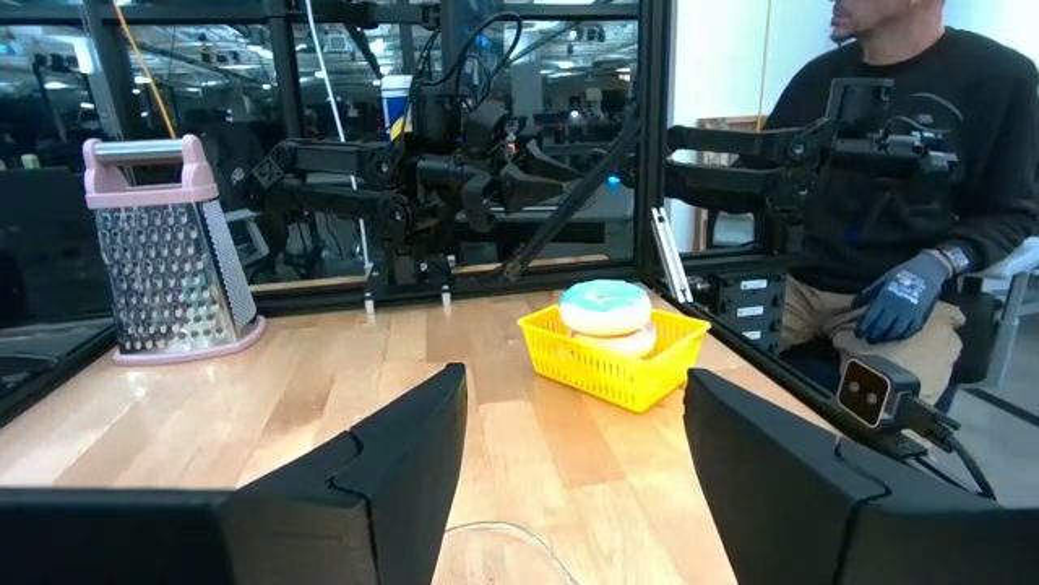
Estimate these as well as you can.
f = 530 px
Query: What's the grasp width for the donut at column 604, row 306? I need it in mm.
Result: 82
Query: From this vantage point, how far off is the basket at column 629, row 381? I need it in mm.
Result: 445
